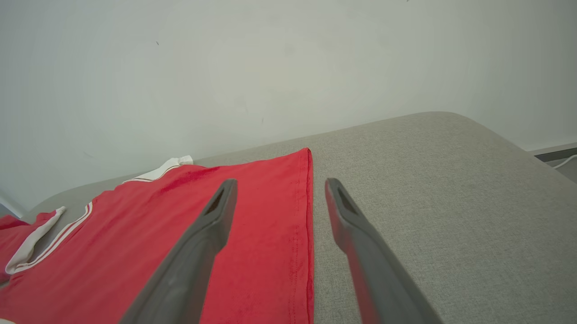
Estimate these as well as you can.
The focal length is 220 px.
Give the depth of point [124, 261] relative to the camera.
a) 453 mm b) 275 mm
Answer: b)
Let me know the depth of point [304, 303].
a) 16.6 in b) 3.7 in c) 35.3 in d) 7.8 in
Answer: d)
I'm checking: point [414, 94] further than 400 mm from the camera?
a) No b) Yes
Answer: b)
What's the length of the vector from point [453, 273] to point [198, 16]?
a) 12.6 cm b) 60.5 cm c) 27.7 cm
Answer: b)
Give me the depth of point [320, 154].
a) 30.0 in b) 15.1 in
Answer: b)
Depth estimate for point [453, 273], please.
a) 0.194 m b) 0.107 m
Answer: a)
